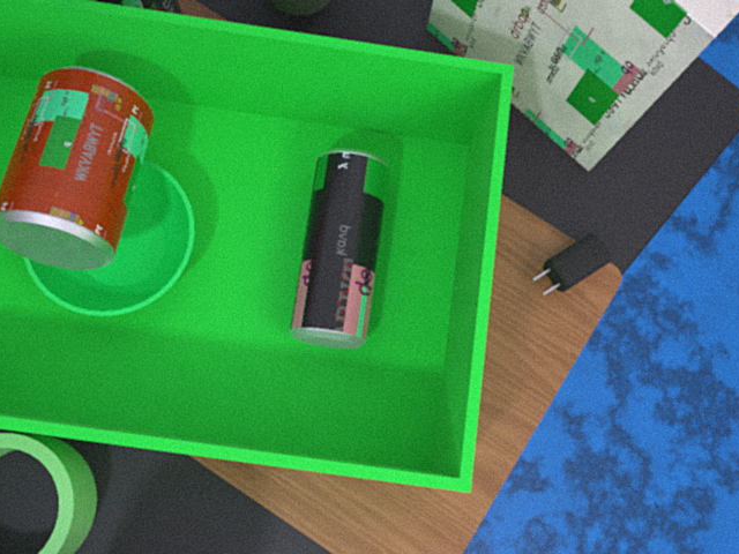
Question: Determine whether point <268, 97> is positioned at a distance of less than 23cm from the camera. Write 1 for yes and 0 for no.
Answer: 0

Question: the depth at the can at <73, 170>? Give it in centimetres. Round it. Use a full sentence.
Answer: In this image, the depth of the can at <73, 170> is roughly 44cm.

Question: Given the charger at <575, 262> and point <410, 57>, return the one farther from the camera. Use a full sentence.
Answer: Between the charger at <575, 262> and point <410, 57>, the object deeper in the scene is the charger at <575, 262>.

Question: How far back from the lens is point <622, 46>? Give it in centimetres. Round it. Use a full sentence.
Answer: Point <622, 46> lies at roughly 45cm from the camera.

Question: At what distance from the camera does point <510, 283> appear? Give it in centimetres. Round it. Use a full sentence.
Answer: The camera depth at point <510, 283> is 57cm.

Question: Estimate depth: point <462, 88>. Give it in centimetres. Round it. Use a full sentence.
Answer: Measured from the camera, point <462, 88> is 50cm away.

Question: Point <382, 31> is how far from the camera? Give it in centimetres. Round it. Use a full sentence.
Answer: The estimated depth of point <382, 31> from the camera is 61cm.

